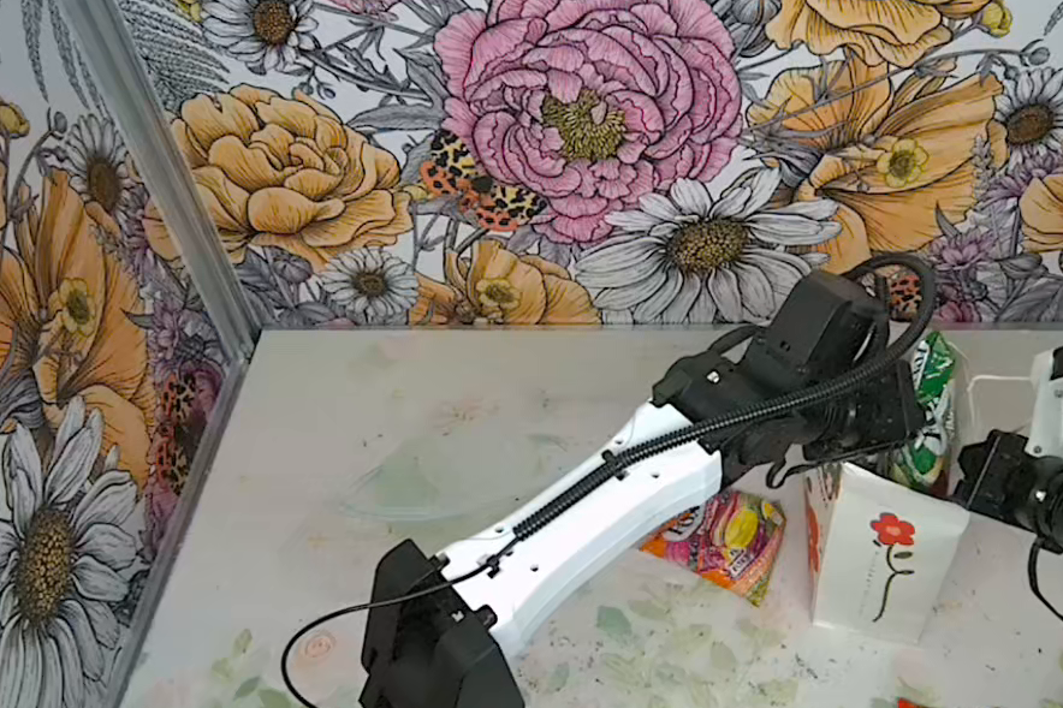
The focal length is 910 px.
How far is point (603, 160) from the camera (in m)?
1.067
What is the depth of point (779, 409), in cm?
55.9
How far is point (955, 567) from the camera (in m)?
0.807
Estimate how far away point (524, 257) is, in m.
1.172
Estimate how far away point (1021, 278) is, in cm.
122.7
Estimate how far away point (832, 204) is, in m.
1.120
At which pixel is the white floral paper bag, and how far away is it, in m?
(879, 547), 0.820 m
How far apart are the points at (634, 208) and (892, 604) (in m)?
0.554
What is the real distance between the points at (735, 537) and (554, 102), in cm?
51.8
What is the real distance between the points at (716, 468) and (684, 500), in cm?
2.9
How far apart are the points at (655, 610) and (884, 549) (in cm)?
26.9
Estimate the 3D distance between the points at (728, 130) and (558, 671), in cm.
62.2
